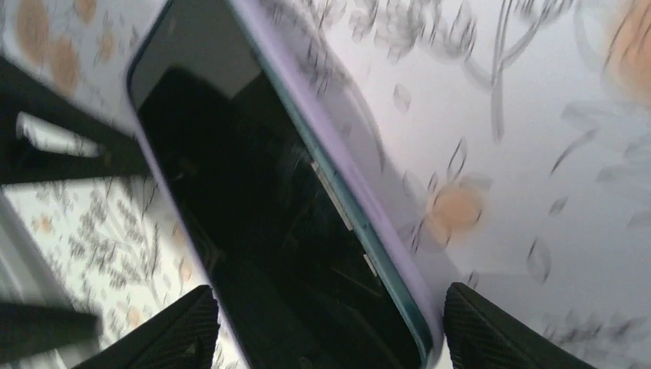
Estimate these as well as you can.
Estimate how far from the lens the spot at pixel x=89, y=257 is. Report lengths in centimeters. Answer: That's 18.9 centimeters.
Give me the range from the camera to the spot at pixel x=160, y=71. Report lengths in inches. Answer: It's roughly 5.3 inches from the lens.
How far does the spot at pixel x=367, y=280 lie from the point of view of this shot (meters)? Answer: Looks like 0.100 meters.
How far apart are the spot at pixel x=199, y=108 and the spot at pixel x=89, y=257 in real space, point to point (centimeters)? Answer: Looks like 13.1 centimeters.
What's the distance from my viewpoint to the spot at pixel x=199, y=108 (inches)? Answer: 4.9 inches, roughly.
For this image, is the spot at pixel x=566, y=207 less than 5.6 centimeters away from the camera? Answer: No
